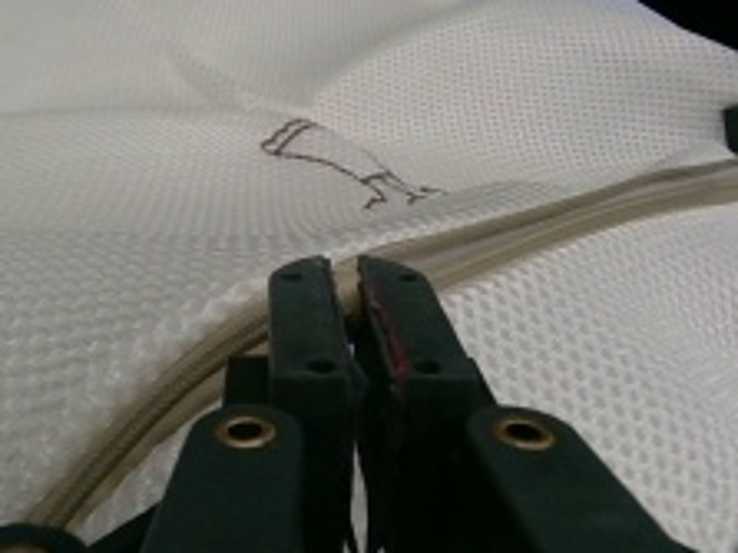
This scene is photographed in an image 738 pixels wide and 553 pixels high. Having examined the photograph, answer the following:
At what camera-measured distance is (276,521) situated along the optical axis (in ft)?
0.196

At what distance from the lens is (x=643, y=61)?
325 millimetres

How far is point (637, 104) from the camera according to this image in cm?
32.3

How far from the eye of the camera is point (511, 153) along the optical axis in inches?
12.63

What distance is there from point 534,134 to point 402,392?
26.2 cm

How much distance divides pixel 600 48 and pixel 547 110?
36 millimetres

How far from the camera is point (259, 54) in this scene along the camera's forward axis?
364 millimetres

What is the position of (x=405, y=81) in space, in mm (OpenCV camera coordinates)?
(15, -87, 325)

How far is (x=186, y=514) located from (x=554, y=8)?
0.327 meters

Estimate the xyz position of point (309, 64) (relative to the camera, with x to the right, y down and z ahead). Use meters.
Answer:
(-0.031, -0.107, 0.363)

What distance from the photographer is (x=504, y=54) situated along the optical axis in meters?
0.327

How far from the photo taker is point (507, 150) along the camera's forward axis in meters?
0.321

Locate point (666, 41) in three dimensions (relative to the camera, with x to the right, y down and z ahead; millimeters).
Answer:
(126, -101, 327)

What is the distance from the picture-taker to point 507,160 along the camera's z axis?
320 millimetres

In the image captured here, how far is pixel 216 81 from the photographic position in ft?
1.089
